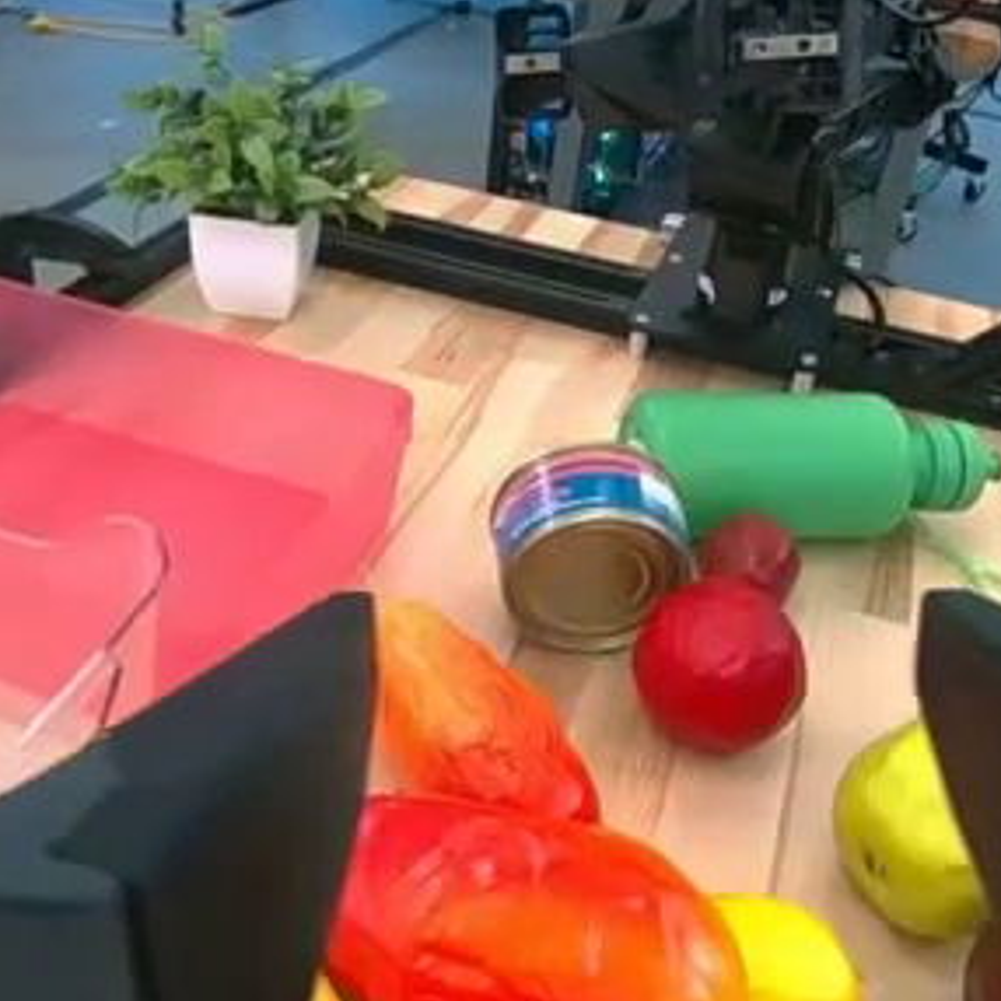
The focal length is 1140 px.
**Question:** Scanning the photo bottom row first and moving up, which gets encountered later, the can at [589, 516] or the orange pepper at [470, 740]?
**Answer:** The can

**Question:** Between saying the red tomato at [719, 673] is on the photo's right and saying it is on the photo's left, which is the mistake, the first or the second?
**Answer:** The second

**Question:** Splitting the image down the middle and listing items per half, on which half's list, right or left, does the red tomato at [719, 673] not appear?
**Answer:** Left

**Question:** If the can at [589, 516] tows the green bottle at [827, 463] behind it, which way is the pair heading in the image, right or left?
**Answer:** Left

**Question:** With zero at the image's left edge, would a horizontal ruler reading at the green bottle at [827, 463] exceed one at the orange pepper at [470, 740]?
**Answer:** Yes

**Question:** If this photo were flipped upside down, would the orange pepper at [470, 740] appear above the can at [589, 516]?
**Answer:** Yes

